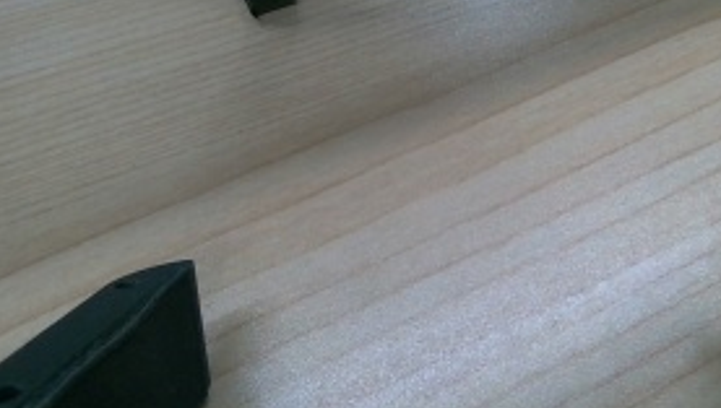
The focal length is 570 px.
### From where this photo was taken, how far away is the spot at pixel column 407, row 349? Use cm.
12.8

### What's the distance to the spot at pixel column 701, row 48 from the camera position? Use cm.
16.2

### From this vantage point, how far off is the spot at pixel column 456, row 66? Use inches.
6.6

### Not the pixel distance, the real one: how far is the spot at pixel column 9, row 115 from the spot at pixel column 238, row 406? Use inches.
4.4

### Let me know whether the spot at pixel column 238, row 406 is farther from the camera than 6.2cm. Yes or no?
Yes

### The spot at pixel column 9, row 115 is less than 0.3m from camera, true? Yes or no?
Yes

